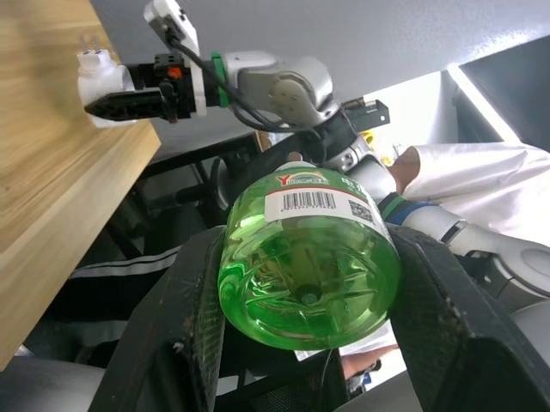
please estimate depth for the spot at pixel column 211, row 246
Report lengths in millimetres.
81 mm
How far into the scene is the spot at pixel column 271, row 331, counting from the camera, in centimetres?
8.3 cm
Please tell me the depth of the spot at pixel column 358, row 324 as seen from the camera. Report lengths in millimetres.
82 mm
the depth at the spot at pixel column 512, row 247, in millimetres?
276 mm
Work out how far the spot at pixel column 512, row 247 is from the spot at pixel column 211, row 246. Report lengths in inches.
11.4 in
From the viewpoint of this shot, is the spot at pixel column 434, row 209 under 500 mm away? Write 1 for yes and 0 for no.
1
